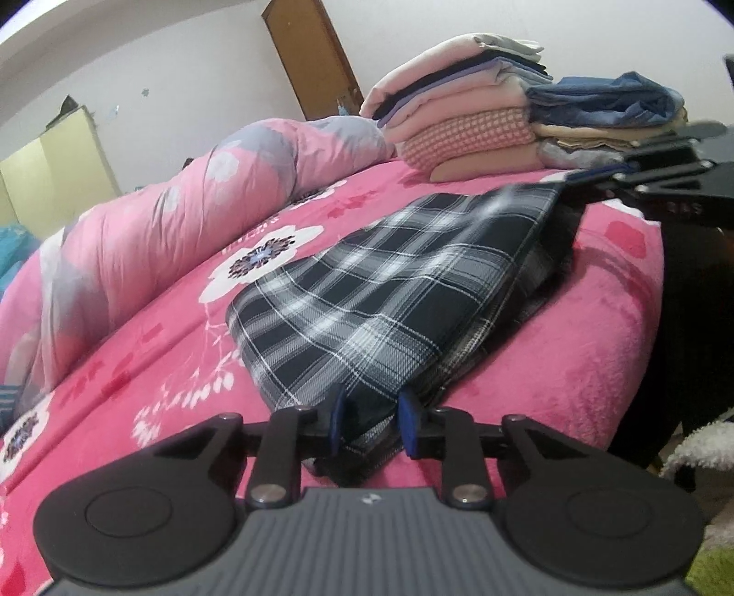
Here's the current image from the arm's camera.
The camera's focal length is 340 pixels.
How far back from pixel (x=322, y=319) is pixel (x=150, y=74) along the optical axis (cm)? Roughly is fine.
roughly 156 centimeters

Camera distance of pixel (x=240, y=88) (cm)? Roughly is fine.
roughly 224 centimeters

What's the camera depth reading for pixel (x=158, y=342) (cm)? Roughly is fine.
roughly 42 centimeters

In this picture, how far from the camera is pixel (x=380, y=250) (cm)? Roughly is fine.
roughly 28 centimeters

